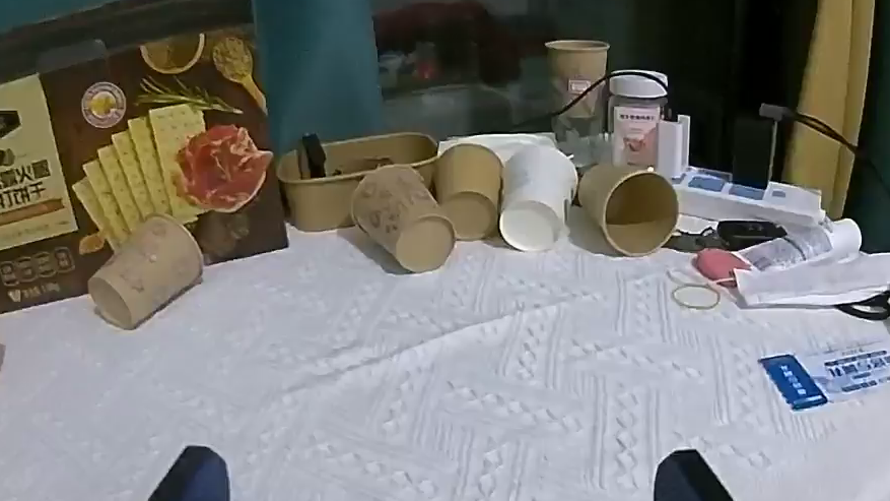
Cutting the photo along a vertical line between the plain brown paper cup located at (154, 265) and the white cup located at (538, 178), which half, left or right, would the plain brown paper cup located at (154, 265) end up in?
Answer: Left.
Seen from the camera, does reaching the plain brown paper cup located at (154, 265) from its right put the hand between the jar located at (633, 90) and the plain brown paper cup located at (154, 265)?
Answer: Yes.
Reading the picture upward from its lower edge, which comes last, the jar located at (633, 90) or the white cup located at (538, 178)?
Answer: The jar.
